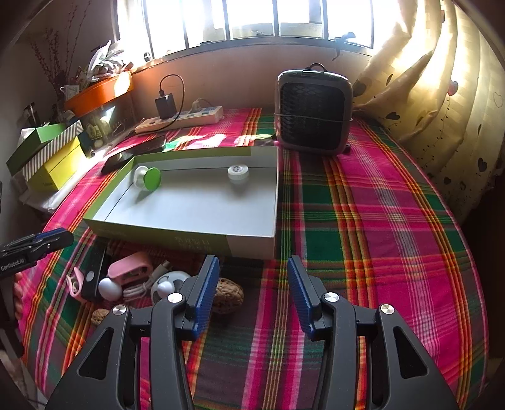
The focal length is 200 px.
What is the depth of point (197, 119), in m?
0.428
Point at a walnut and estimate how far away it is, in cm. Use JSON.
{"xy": [228, 298], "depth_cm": 12.9}
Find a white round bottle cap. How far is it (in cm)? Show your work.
Position in the image: (237, 172)
Endpoints: (228, 173), (248, 171)
Apparent size = sqrt((248 - 228)^2 + (173 - 171)^2) = 20 px
True size: about 2.5 cm
Depth = focal length * true size / apparent size = 200 * 2.5 / 20 = 25.0 cm
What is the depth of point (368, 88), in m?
0.357
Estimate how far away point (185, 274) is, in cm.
14.9
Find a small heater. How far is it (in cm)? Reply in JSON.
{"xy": [312, 101], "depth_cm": 23.2}
